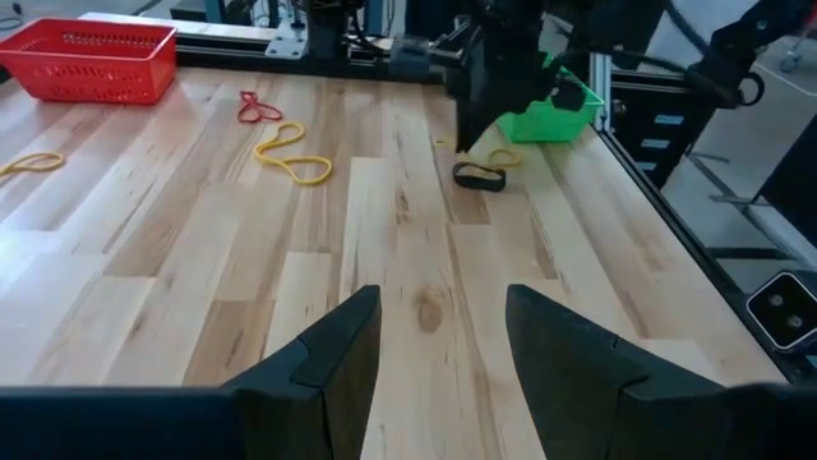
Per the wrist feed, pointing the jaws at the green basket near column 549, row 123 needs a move up.
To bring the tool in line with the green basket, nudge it right.
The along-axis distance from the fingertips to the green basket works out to 401 millimetres.
